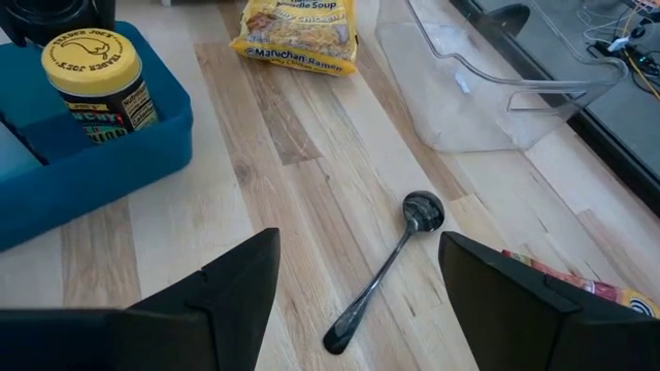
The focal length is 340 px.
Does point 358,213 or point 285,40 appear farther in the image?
point 285,40

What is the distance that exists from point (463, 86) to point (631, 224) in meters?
0.25

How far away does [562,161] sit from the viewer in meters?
0.38

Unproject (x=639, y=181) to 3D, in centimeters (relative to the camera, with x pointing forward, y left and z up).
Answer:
(36.4, -34.0, 0.6)

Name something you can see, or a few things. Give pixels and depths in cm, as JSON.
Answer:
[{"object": "spoon", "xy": [387, 262], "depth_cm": 27.3}, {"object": "yellow soup packet", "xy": [294, 37], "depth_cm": 34.9}]

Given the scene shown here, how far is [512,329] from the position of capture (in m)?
0.07

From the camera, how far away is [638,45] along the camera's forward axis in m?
2.54

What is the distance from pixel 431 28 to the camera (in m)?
0.48

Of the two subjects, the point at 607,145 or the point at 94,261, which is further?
the point at 607,145

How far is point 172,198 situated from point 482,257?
0.26m

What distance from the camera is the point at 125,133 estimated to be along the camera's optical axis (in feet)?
0.77

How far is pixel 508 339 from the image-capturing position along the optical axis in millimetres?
72

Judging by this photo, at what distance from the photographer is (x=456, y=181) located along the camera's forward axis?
0.34 metres

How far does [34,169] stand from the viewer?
0.20 meters

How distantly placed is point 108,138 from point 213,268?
8.35 inches

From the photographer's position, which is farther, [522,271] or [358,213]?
[358,213]

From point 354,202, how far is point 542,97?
18.7cm

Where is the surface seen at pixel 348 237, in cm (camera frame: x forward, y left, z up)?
(28.3, -1.5, -4.2)
